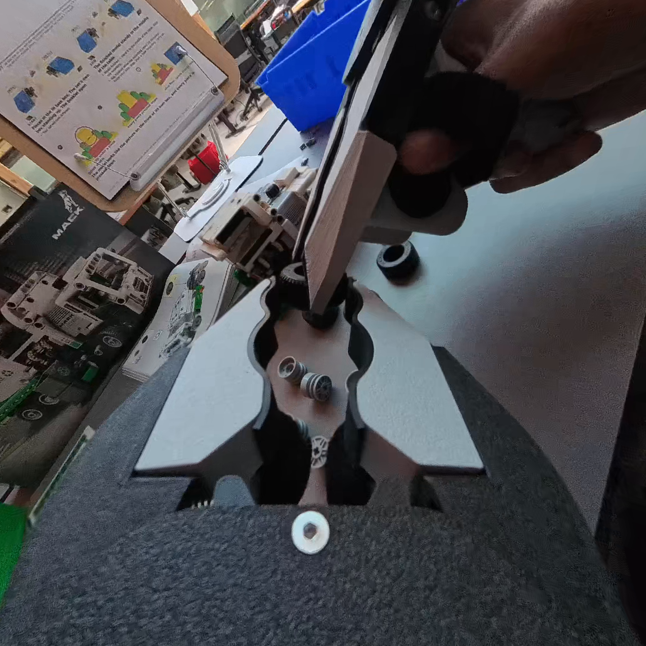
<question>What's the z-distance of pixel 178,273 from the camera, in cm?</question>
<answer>Somewhere near 46.2 centimeters.</answer>
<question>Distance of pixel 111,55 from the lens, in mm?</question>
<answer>Maybe 466 millimeters.</answer>
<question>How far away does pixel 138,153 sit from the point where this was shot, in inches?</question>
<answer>Roughly 18.8 inches.</answer>
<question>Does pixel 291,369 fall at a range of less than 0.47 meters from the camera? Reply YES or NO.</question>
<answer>YES.</answer>
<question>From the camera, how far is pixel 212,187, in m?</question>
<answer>I'd estimate 0.676 meters.</answer>
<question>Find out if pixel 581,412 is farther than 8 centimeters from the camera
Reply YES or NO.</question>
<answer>YES.</answer>
